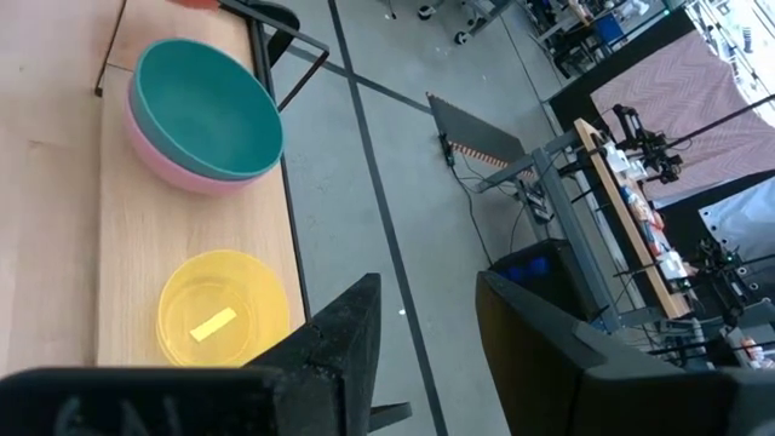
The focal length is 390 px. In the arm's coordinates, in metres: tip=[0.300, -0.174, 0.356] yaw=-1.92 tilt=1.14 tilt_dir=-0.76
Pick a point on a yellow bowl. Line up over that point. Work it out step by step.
Yellow bowl: at (224, 316)
Where the gripper would land: (121, 427)
Error right in the picture: about 0.047 m
Error up in the picture: about 0.099 m
Picture right, in the arm's axes = (cos(yaw), sin(yaw)) = (cos(-1.92), sin(-1.92)) = (-0.342, -0.940)
Picture up, in the arm's axes = (-sin(yaw), cos(yaw)) = (0.940, -0.342)
Move = error right * picture right + error up * picture up = 0.047 * (-0.342, -0.940) + 0.099 * (0.940, -0.342) = (0.077, -0.078) m
Goal = tip + move = (0.300, -0.174) + (0.077, -0.078) = (0.377, -0.252) m
Distance to move = sqrt(0.077^2 + (-0.078)^2) = 0.110 m
Lined up to begin with (within 0.02 m)? 0.110 >= 0.02, so no
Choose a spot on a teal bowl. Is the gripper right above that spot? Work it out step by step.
Teal bowl: at (202, 104)
Where the gripper would land: (121, 427)
Error right in the picture: about -0.048 m (as if seen from straight overhead; perspective puts the point's pixel right of the landing spot)
Error up in the picture: about 0.311 m
Picture right, in the arm's axes = (cos(yaw), sin(yaw)) = (cos(-1.92), sin(-1.92)) = (-0.342, -0.940)
Picture up, in the arm's axes = (-sin(yaw), cos(yaw)) = (0.940, -0.342)
Move = error right * picture right + error up * picture up = -0.048 * (-0.342, -0.940) + 0.311 * (0.940, -0.342) = (0.309, -0.061) m
Goal = tip + move = (0.300, -0.174) + (0.309, -0.061) = (0.609, -0.235) m
Distance to move = sqrt(0.309^2 + (-0.061)^2) = 0.315 m
Lined up (within 0.02 m)? 0.315 >= 0.02, so no
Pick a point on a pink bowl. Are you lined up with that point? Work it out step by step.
Pink bowl: at (191, 182)
Where the gripper would land: (121, 427)
Error right in the picture: about -0.031 m (as if seen from straight overhead; perspective puts the point's pixel right of the landing spot)
Error up in the picture: about 0.196 m
Picture right, in the arm's axes = (cos(yaw), sin(yaw)) = (cos(-1.92), sin(-1.92)) = (-0.342, -0.940)
Picture up, in the arm's axes = (-sin(yaw), cos(yaw)) = (0.940, -0.342)
Move = error right * picture right + error up * picture up = -0.031 * (-0.342, -0.940) + 0.196 * (0.940, -0.342) = (0.195, -0.038) m
Goal = tip + move = (0.300, -0.174) + (0.195, -0.038) = (0.495, -0.212) m
Distance to move = sqrt(0.195^2 + (-0.038)^2) = 0.199 m
Lined up (within 0.02 m)? 0.199 >= 0.02, so no
